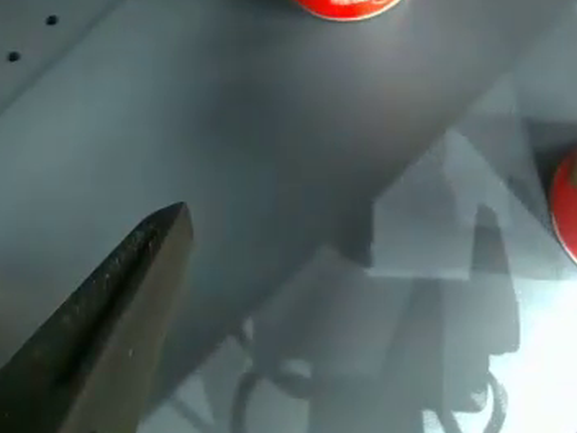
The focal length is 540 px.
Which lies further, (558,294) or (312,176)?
(312,176)

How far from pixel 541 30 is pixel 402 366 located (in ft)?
0.514

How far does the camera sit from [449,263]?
21.3 centimetres

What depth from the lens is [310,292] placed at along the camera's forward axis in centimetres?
22.5

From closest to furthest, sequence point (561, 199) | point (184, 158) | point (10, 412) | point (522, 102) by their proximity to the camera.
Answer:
1. point (10, 412)
2. point (561, 199)
3. point (522, 102)
4. point (184, 158)

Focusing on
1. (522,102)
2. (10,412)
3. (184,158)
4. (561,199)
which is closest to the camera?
(10,412)

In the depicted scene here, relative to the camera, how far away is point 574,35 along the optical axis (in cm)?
22.3

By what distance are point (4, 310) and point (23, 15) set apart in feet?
0.438

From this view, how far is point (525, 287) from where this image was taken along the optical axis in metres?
0.203

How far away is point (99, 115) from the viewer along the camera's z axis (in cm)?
27.1

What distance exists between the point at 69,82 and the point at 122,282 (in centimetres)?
20.5

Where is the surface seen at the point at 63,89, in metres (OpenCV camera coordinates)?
(-0.107, -0.061, 0.280)

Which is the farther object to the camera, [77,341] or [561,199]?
[561,199]

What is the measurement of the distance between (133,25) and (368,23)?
0.377ft

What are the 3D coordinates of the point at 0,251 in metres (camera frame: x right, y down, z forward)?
(-0.133, 0.017, 0.268)

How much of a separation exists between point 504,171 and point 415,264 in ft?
0.177

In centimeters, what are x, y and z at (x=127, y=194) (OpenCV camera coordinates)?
(-7.2, -1.0, 25.8)

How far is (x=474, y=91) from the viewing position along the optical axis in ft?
0.746

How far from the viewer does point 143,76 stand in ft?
0.886

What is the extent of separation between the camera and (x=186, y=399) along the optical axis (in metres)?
0.227

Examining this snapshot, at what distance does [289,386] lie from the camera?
0.218 metres

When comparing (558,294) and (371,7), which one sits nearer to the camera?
(558,294)

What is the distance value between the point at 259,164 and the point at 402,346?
0.101m
